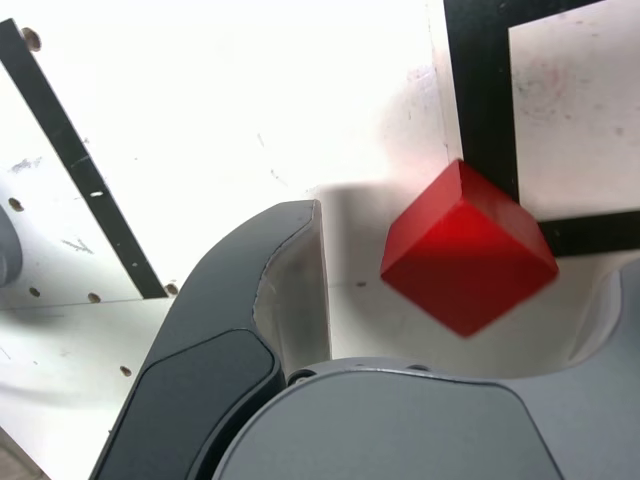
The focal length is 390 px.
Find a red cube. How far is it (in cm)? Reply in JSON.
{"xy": [468, 251], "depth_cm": 12.1}
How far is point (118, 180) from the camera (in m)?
0.20
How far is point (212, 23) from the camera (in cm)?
14.6
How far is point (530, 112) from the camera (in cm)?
13.3
